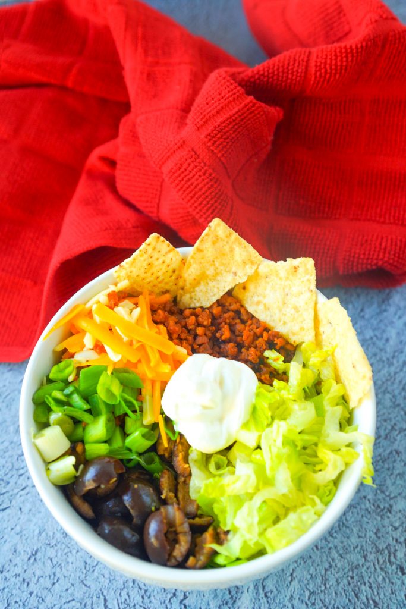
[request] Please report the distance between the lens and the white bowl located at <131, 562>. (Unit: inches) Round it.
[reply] Depth: 15 inches.
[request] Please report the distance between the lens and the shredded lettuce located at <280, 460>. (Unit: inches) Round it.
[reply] Depth: 16 inches.
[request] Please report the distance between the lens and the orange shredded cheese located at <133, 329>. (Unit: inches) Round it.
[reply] Depth: 17 inches.
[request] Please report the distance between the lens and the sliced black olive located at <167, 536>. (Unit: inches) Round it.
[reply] Depth: 16 inches.
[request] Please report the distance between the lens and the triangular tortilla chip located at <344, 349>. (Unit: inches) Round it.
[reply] Depth: 17 inches.
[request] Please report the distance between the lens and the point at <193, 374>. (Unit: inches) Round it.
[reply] Depth: 17 inches.
